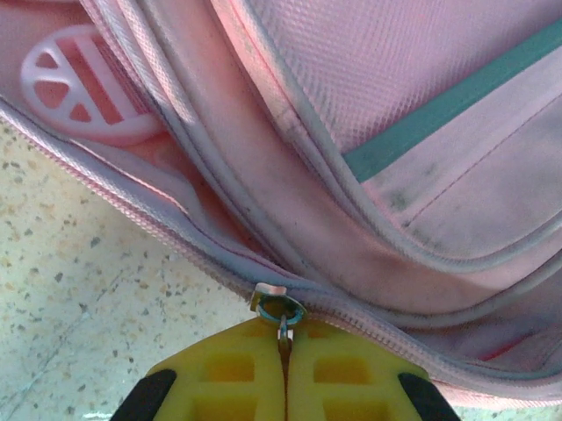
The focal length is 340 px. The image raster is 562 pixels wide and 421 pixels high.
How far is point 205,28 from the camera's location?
0.103m

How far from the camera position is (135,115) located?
10.8 cm

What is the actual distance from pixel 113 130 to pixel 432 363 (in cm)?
11.7

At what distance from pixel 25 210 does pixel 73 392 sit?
7.5cm

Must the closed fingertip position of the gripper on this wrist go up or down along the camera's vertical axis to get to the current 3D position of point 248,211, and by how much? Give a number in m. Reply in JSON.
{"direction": "up", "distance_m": 0.034}

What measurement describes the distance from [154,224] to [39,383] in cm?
9.3

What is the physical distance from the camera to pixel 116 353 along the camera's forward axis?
14.2 centimetres

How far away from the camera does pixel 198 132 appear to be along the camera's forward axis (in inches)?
4.09

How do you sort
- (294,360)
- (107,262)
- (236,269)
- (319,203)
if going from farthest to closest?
1. (107,262)
2. (319,203)
3. (236,269)
4. (294,360)

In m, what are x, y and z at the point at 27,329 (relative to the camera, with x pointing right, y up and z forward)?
(-0.098, -0.046, 0.131)

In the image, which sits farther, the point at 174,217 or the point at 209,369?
the point at 174,217

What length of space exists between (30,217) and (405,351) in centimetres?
14.2

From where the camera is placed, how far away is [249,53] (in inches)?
4.20

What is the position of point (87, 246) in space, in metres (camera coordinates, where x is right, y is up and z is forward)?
(-0.079, -0.015, 0.139)

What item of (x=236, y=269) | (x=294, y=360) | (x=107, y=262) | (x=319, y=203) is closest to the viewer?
(x=294, y=360)

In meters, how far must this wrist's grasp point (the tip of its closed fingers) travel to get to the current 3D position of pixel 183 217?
0.044

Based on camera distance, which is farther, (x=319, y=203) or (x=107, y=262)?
(x=107, y=262)

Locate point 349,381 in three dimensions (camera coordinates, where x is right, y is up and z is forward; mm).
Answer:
(14, -36, 71)

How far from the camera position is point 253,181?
0.371 feet

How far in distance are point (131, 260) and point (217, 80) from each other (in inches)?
3.35

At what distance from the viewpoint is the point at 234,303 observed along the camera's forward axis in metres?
0.160

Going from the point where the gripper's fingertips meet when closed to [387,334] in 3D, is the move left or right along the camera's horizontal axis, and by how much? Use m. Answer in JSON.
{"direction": "right", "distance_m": 0.028}

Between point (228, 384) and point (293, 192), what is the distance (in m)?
0.068

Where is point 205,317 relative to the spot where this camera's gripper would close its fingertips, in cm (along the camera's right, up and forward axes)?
(-3.6, -1.5, 6.2)

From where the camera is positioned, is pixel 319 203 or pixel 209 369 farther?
pixel 319 203

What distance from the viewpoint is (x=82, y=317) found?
0.452ft

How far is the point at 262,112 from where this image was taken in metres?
0.114
